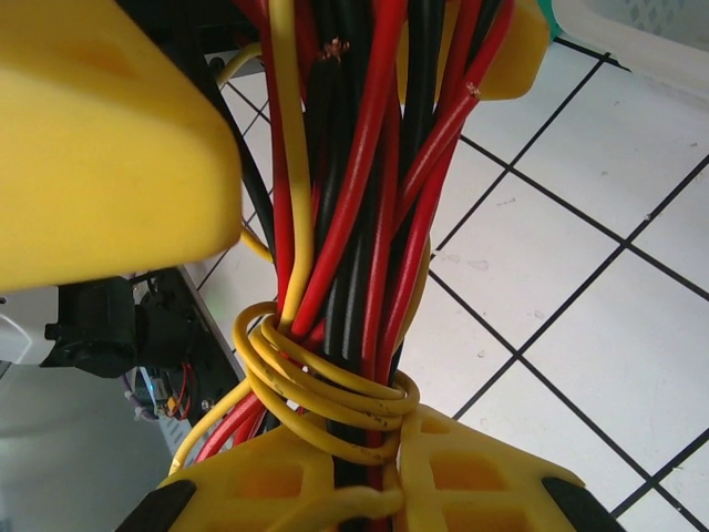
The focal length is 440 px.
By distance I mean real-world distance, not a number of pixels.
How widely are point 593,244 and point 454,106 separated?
26.1 cm

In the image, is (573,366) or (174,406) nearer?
(573,366)

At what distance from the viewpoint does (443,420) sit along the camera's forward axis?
3.23 inches

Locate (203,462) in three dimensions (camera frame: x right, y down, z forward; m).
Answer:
(-0.024, 0.030, 0.069)

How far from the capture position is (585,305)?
0.284 m

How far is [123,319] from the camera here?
38.7 cm

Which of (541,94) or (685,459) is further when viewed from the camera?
(541,94)

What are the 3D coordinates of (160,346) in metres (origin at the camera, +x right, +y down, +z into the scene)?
(-0.194, 0.076, 0.435)

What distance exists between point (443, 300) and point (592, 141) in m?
0.154

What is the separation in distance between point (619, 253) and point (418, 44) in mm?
267

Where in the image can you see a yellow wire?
(330, 405)

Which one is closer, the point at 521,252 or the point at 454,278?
the point at 521,252

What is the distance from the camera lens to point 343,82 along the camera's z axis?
0.223 feet

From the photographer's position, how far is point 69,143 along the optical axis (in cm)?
3.6

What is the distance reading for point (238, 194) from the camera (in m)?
0.044

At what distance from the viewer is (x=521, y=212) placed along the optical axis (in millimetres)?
322

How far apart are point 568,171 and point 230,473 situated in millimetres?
315

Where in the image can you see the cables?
[371,211]

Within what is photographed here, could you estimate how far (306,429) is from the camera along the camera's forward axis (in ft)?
0.236
